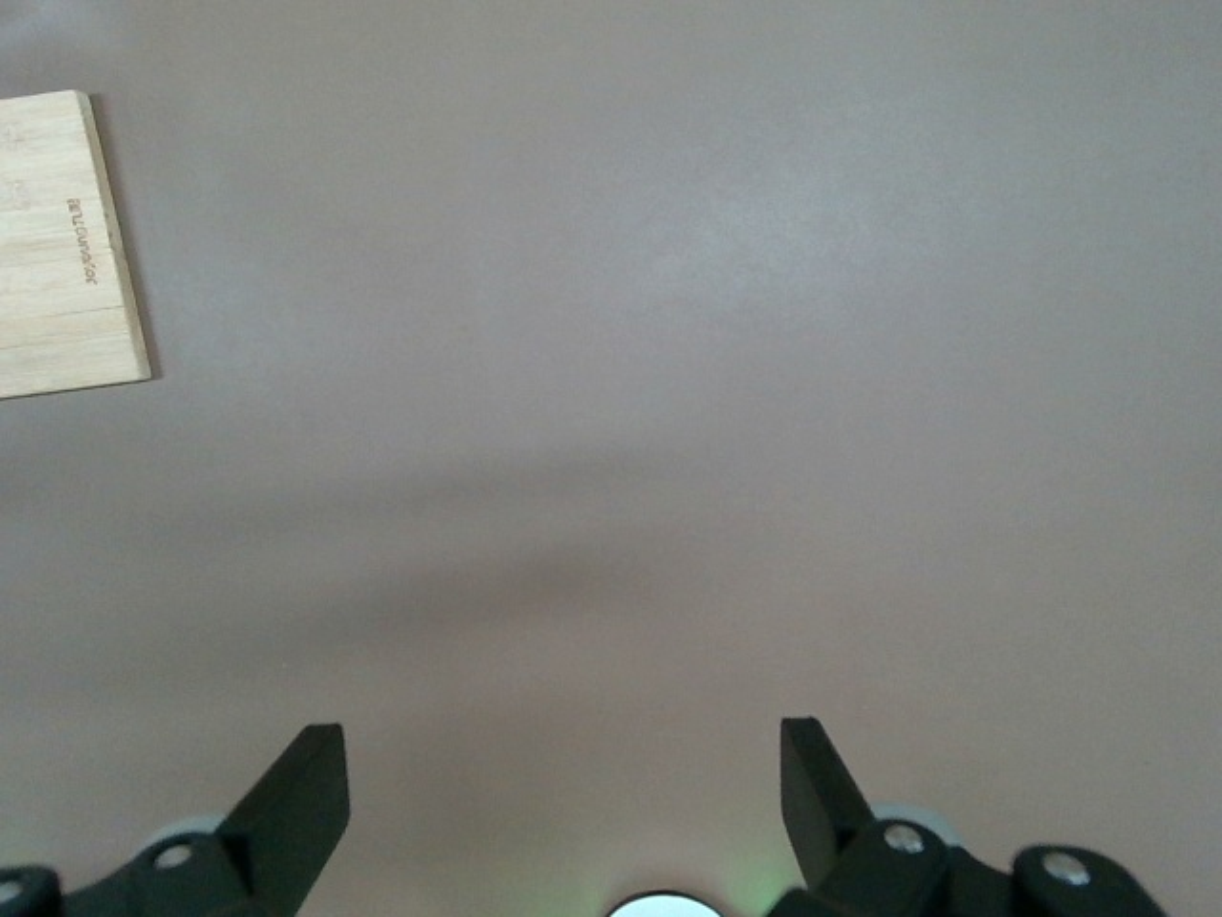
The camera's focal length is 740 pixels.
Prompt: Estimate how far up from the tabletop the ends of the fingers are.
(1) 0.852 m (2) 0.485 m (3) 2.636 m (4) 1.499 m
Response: 2

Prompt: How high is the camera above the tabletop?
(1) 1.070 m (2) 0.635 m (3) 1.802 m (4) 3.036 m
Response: 2

